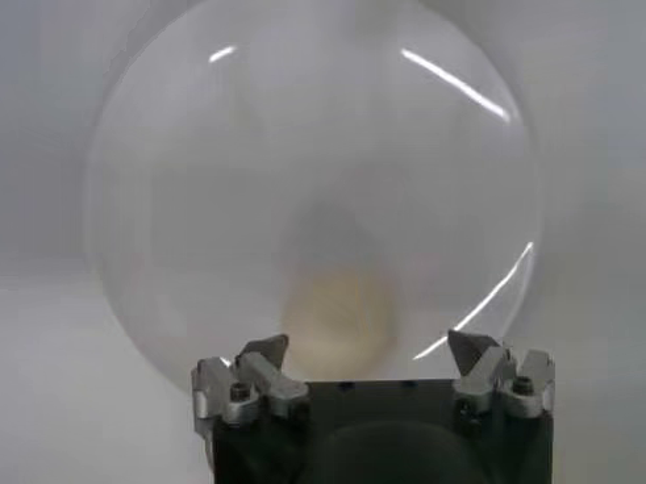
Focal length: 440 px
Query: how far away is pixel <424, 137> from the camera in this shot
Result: Maybe 318mm.
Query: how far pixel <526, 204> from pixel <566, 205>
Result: It comes to 39mm.
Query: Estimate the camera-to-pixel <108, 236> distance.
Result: Depth: 304mm.
